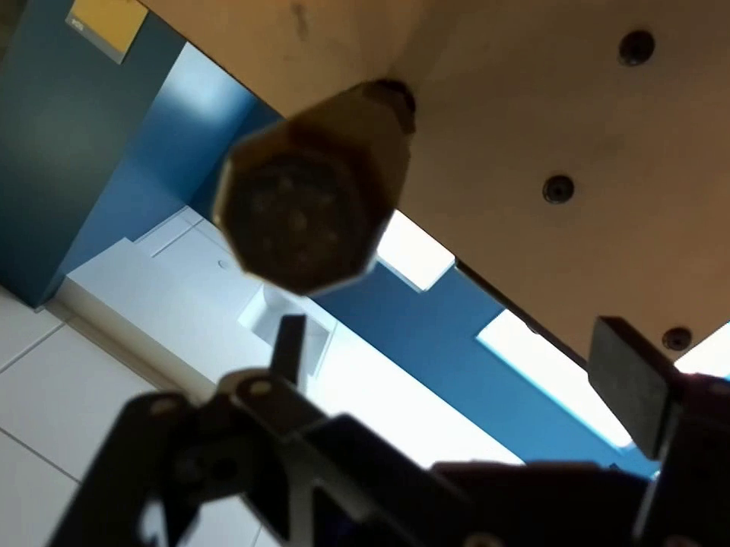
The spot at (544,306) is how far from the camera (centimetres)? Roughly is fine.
29 cm, roughly.
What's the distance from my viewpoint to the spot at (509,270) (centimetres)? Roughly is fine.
About 29 cm.
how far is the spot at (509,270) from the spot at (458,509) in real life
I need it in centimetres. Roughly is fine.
Around 23 cm, point to point.
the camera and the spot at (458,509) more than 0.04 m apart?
yes
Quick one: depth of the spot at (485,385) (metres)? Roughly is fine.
Close to 4.25 m.
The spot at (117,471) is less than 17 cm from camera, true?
yes
